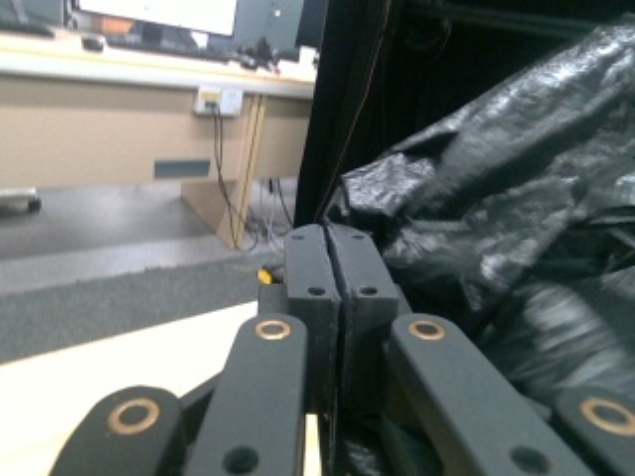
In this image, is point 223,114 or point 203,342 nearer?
point 203,342

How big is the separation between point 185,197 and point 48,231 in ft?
2.243

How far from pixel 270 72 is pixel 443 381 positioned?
1.767m

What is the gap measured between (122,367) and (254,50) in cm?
167.4

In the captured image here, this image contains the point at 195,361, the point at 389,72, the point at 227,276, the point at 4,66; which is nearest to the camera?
the point at 195,361

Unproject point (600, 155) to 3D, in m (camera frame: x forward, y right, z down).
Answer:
(0.154, 0.095, -0.028)

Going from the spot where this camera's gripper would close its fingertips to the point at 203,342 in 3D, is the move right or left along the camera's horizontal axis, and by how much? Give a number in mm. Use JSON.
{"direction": "left", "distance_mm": 132}

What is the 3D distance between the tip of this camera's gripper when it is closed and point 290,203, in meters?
2.238

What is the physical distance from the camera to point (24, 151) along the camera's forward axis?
1.209 metres

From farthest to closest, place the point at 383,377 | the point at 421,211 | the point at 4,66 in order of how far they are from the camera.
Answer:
the point at 4,66
the point at 421,211
the point at 383,377

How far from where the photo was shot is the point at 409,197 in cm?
15.5

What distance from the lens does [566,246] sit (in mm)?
133

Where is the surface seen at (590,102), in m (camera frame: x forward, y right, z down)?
(0.151, 0.090, -0.045)

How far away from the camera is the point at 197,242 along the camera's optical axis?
6.026 feet

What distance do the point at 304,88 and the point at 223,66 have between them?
1.055 feet

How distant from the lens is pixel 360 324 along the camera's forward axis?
3.28 inches

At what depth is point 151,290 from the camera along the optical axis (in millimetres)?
1484

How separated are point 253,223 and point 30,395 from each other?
5.814 ft

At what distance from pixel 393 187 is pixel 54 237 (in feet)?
5.932

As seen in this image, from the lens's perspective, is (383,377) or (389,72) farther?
(389,72)

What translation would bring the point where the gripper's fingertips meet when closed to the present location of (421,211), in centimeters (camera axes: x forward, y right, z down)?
(3.9, 3.6, -1.7)

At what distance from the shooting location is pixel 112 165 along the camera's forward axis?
1.383 metres

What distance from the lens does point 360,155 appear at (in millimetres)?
1574

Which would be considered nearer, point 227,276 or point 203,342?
point 203,342

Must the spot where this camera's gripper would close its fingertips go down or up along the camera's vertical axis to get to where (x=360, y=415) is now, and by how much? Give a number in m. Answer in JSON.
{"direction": "down", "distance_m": 0.029}

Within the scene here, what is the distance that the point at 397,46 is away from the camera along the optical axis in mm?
1417

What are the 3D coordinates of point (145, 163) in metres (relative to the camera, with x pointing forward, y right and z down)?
(1.451, -0.598, -0.259)
